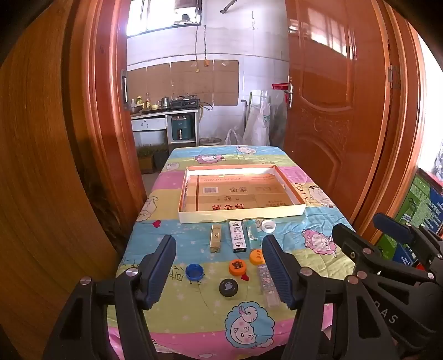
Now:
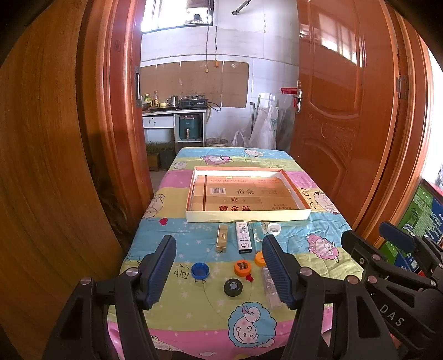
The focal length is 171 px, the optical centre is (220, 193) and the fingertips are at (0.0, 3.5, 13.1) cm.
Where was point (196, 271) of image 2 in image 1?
[190, 272]
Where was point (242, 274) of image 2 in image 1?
[237, 273]
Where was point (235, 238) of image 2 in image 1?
[229, 237]
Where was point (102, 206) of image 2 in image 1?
[94, 211]
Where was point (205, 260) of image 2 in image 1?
[199, 261]
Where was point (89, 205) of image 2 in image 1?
[82, 211]
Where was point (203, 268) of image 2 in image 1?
[198, 269]
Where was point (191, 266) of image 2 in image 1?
[185, 267]
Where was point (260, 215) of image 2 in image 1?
[253, 212]
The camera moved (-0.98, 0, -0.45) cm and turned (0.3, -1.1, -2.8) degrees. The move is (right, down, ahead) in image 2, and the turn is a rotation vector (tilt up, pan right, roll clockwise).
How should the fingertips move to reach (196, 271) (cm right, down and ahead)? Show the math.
In image 1: (190, 272)
Lens distortion: small
With the camera's turn undone = (190, 272) rotated by (-0.3, 1.1, 2.8) degrees = (189, 271)
Shift in x = 189 - 196 = -7 px, too small to triangulate
Depth: about 26.6 cm
Right of the camera: about -4.0 cm
Down from the camera: about 13.1 cm
From the fingertips = (right, down, depth) - fingertips = (-4.0, 13.1, 26.6) - (0.0, 3.5, 13.1) = (-4.0, 9.6, 13.5) cm
Between the fingers? no
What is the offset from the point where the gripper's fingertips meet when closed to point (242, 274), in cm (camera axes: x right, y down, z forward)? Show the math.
In image 1: (237, 273)
Lens distortion: small
With the camera's turn undone = (237, 273) rotated by (-0.3, 1.1, 2.8) degrees = (236, 275)
Shift in x = 236 - 242 = -6 px, too small to triangulate
Depth: about 26.4 cm
Right of the camera: about 3.8 cm
Down from the camera: about 13.6 cm
From the fingertips = (right, down, depth) - fingertips = (3.8, 13.6, 26.4) - (0.0, 3.5, 13.1) = (3.8, 10.1, 13.3) cm
Between the fingers? no
